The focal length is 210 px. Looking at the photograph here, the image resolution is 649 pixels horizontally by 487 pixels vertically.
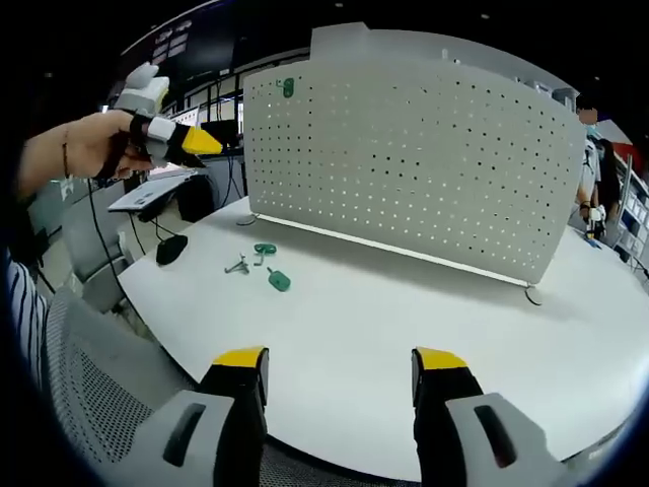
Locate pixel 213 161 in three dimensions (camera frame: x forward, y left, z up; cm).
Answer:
(202.3, 143.0, 100.6)

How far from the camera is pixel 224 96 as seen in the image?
3366 mm

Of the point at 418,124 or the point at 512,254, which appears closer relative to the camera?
the point at 418,124

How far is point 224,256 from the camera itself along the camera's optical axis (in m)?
0.388

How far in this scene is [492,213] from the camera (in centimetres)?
29.7

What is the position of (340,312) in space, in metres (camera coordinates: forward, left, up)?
(0.285, -0.004, -0.087)

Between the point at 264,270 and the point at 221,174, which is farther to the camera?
the point at 221,174

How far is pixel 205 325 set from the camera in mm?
248

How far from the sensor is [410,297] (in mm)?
310

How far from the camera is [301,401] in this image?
178 mm

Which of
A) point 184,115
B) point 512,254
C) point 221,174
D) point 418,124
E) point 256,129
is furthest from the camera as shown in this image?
point 221,174

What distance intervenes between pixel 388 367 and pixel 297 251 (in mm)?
272

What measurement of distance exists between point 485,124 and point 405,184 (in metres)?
0.181

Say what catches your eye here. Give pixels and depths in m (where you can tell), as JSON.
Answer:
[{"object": "laptop", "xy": [152, 192]}, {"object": "mesh chair", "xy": [91, 397]}, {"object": "plate", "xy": [426, 152], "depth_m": 0.303}, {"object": "metal hook", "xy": [238, 267], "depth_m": 0.361}, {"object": "black mouse", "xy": [170, 250], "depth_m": 0.366}]

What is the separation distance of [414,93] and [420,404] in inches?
14.82

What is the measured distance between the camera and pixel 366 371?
21.0 cm

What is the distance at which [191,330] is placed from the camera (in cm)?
23.5

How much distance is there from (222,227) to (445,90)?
563 millimetres
